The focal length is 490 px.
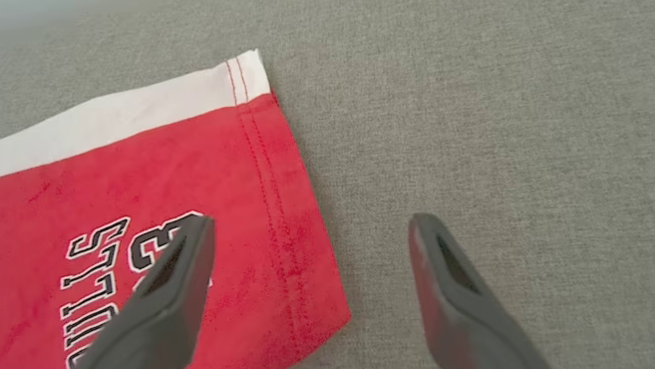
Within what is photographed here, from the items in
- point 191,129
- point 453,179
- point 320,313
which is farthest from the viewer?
point 191,129

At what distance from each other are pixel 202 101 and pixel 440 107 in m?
0.10

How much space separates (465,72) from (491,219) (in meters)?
0.07

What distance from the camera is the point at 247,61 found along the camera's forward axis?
224 mm

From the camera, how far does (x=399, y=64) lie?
0.734 ft

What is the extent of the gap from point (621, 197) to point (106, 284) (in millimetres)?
188

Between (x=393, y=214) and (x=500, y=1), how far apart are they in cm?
12.3

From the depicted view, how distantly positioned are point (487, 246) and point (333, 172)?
2.63 inches

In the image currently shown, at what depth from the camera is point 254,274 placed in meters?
0.16

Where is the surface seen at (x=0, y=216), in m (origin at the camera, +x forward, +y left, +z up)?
(0.203, 0.137, -0.014)

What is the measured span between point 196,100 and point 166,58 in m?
0.07

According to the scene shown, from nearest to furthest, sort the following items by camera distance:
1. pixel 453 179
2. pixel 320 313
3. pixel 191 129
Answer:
1. pixel 320 313
2. pixel 453 179
3. pixel 191 129

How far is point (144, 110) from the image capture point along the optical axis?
218 millimetres

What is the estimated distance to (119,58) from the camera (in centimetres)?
27.6

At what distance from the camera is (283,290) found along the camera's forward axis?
16.0cm

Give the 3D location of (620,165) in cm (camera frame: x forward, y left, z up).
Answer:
(17.8, -10.7, 0.7)

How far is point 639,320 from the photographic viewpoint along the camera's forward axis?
15.4 cm

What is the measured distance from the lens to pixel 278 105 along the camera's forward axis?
0.22 meters

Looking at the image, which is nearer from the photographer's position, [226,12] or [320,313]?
[320,313]

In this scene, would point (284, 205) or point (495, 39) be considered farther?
point (495, 39)

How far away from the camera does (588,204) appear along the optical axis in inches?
6.83

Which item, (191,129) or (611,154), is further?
(191,129)

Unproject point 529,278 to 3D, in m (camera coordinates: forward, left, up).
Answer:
(0.166, -0.068, -0.032)
